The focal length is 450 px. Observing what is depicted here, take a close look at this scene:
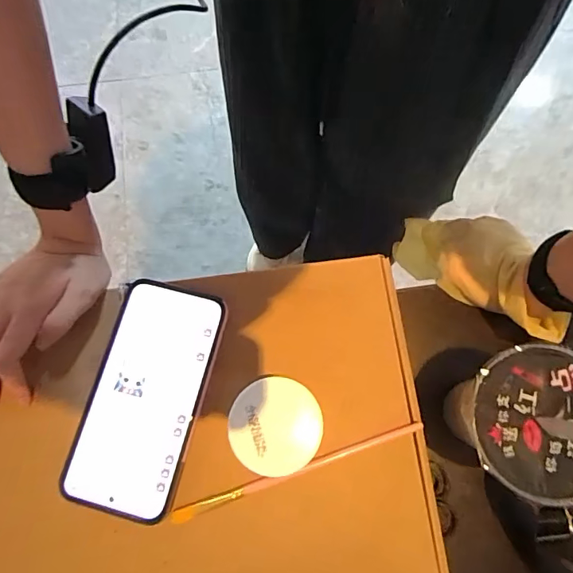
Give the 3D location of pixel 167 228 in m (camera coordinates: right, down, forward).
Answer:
(-0.345, -0.169, 1.303)

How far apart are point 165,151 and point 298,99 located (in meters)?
1.088

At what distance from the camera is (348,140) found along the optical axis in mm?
506

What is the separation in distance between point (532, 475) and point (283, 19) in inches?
15.46

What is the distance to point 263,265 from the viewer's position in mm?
1233

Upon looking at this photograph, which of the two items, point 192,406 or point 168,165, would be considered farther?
point 168,165

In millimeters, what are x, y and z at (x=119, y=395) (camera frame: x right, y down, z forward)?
(-119, 77, 319)

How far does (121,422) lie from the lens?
0.316 meters

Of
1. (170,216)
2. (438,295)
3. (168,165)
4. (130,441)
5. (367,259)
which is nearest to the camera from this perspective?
(130,441)

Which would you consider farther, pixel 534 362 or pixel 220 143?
pixel 220 143

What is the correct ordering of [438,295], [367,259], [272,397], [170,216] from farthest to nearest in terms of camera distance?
[170,216] → [438,295] → [367,259] → [272,397]

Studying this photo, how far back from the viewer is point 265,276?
350mm

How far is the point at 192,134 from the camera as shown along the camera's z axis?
53.84 inches

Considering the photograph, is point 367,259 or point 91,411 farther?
point 367,259

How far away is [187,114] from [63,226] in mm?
1151

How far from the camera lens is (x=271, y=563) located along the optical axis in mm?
329

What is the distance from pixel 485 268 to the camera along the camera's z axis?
1.324 feet

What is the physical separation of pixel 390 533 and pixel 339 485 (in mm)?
47

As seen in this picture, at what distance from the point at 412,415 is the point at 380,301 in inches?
3.37

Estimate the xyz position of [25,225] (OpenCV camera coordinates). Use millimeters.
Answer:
(-744, -174, 1275)

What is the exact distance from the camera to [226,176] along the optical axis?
51.94 inches

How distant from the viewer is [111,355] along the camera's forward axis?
12.83 inches

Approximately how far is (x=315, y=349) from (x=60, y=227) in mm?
223
